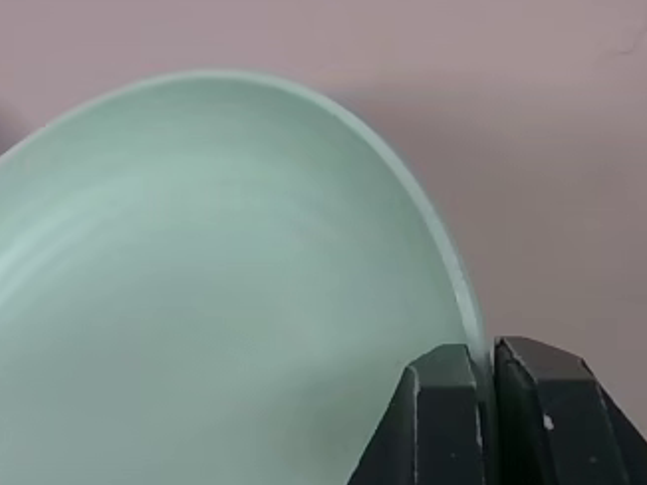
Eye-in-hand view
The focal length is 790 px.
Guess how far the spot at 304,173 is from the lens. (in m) 0.148 meters or so.
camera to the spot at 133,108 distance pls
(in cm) 17.9 centimeters, roughly.
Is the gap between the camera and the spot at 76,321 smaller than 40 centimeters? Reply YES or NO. YES
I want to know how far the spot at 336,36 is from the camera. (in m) Roughly 0.244 meters.
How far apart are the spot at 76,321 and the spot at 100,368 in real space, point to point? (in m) Close to 0.016 meters.
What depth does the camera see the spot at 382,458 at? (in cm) Maybe 7.4 centimeters.
